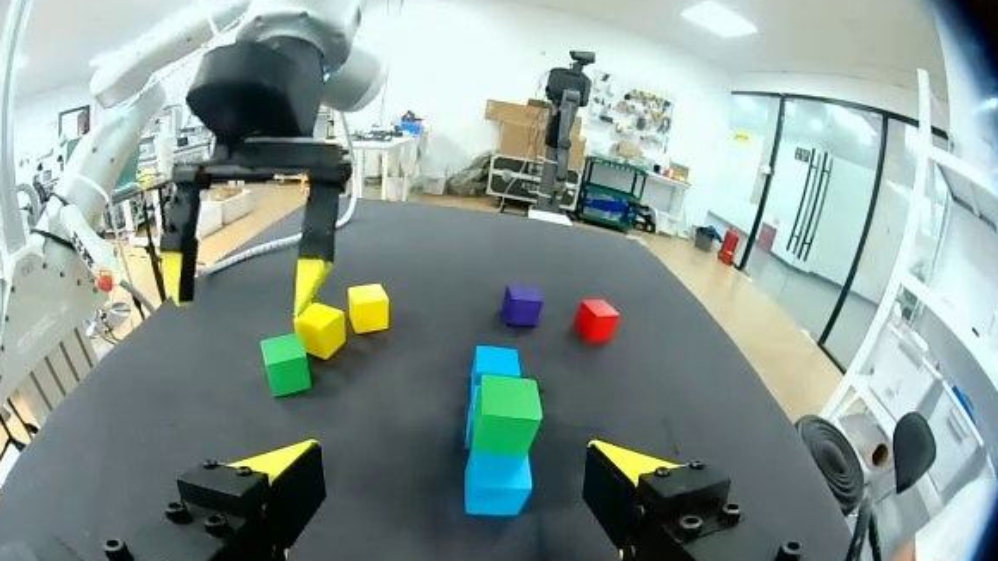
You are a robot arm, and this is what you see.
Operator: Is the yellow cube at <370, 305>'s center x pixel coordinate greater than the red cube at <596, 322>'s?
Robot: no
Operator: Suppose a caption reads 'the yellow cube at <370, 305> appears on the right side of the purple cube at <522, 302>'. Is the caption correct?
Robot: no
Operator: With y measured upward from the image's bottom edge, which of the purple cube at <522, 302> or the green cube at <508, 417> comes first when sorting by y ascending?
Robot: the green cube
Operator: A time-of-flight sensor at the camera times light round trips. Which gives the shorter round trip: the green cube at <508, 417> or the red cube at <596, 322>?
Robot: the green cube
